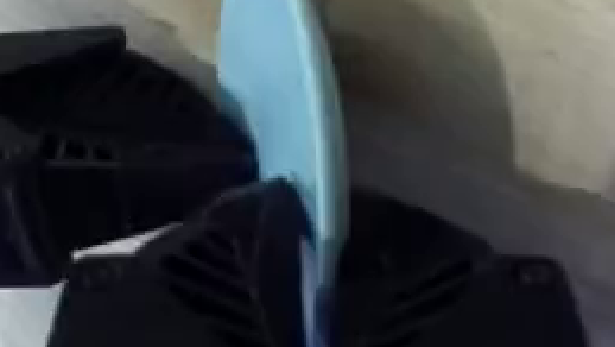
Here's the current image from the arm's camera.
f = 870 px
The nearer to the camera, of pixel (383,139) and pixel (188,58), is pixel (383,139).
The distance between the camera and pixel (96,86) comes out to 25.8 cm.
From the viewpoint of this photo, pixel (411,5) is 21.5 cm away.
